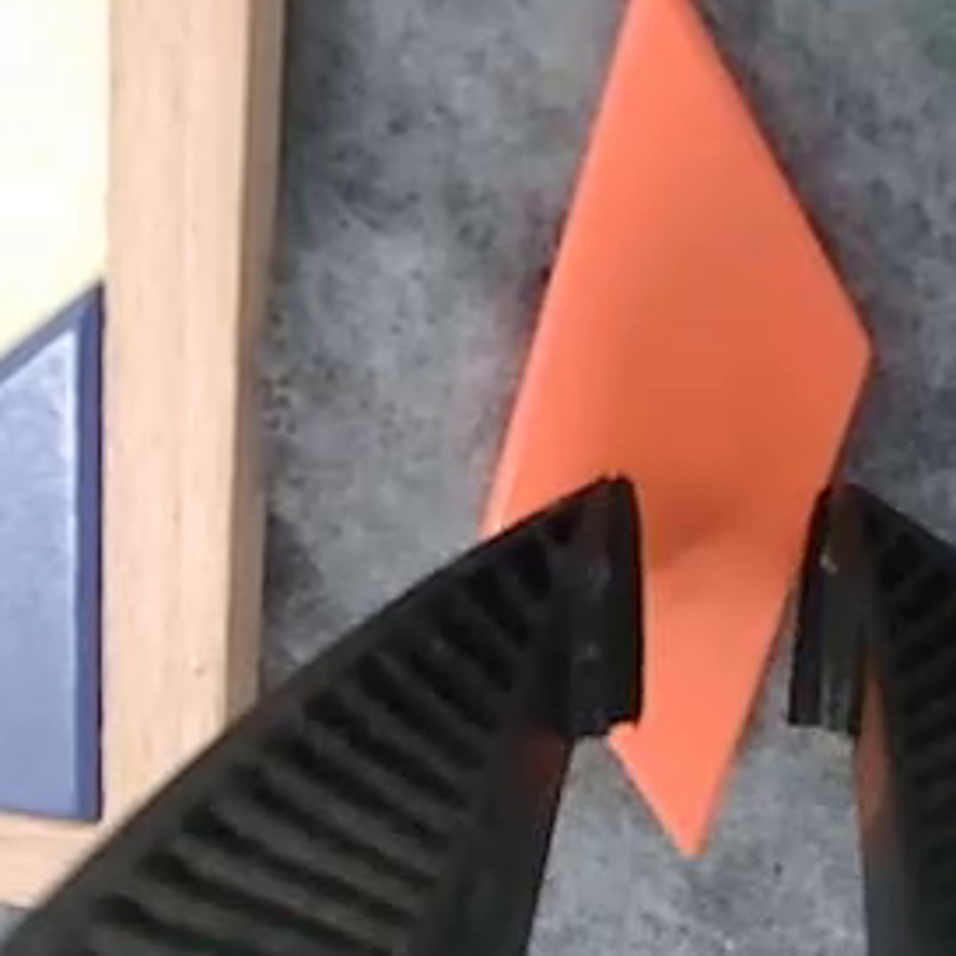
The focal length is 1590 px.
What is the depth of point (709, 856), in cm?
15.3
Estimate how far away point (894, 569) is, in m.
0.116
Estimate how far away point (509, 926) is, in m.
0.098
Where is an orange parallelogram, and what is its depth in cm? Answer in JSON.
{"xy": [677, 327], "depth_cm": 12.6}
